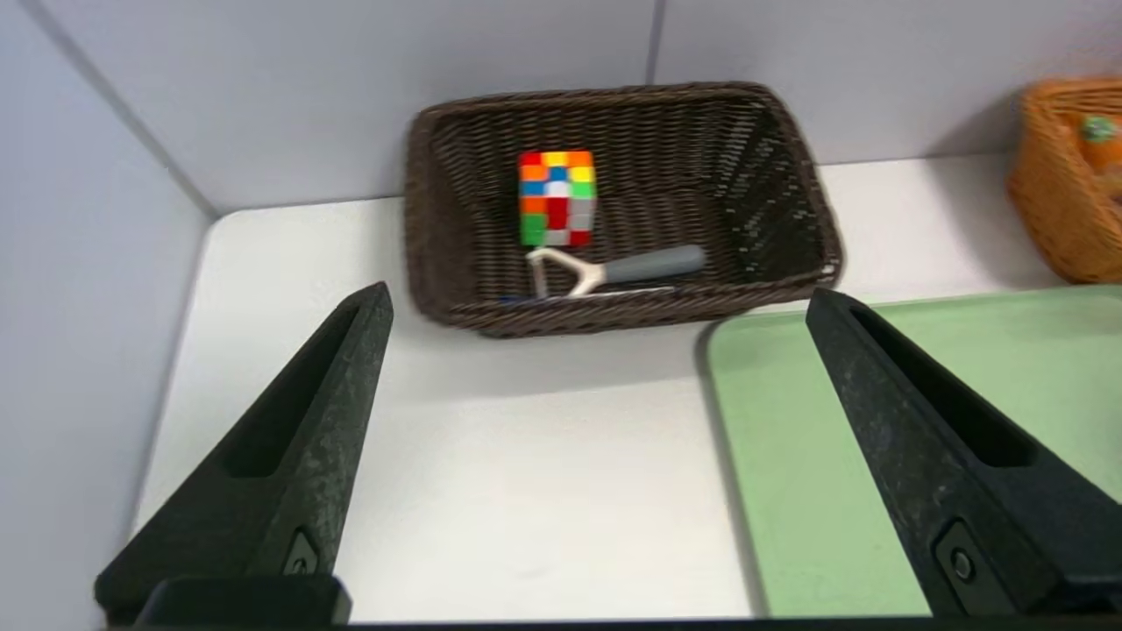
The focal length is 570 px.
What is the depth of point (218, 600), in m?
0.06
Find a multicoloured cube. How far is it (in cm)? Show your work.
Location: (555, 172)
Edges: (557, 152), (558, 245)
Apparent span = sqrt((558 - 557)**2 + (245 - 152)**2) = 93 px
Physical span ~ 7.7 cm
Depth = focal length * physical span / apparent span = 570 * 7.7 / 93 = 47.2 cm
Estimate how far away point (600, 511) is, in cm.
39.6
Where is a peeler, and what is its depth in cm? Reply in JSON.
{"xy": [671, 261], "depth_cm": 45.4}
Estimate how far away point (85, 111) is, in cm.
37.1
